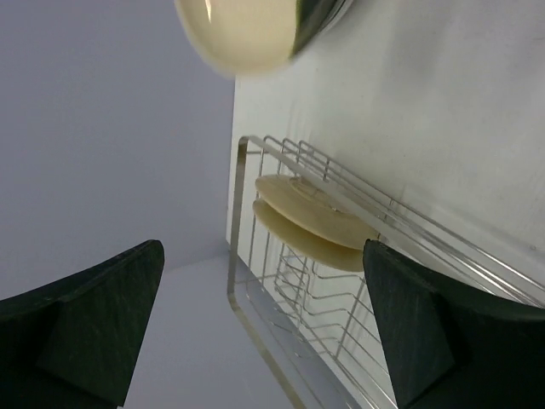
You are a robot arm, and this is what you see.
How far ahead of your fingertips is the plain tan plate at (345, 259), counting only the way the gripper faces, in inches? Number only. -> 3.1
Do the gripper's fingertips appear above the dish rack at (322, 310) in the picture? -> yes
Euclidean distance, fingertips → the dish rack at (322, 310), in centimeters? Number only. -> 41.0
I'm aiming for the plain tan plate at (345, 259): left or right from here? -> right
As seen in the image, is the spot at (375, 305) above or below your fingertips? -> below
